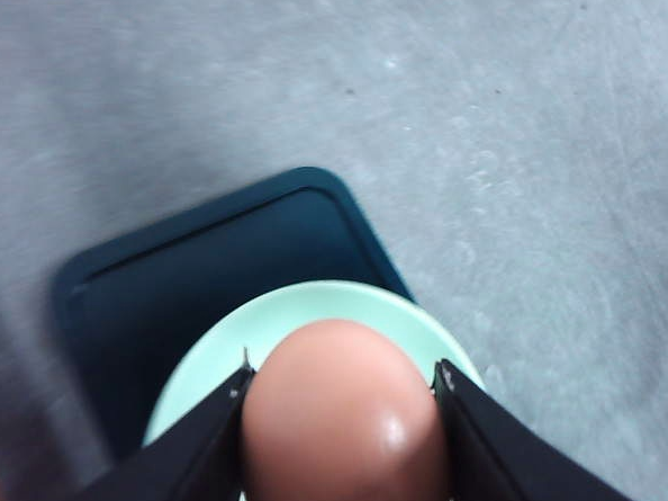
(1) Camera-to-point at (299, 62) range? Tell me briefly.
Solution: The point at (299, 62) sits 0.334m from the camera.
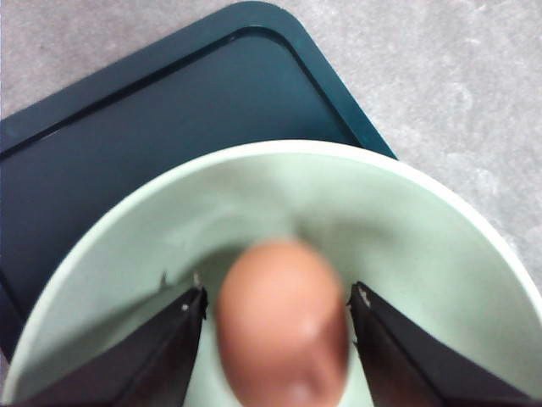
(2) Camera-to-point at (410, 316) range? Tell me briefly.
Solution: The point at (410, 316) sits 0.135m from the camera.
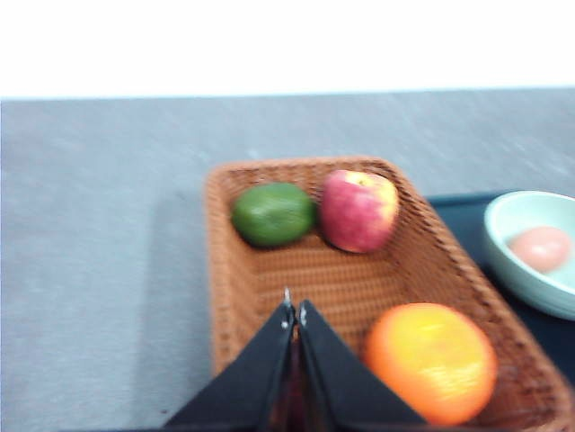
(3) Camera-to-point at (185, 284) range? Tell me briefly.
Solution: The point at (185, 284) sits 0.360m from the camera.
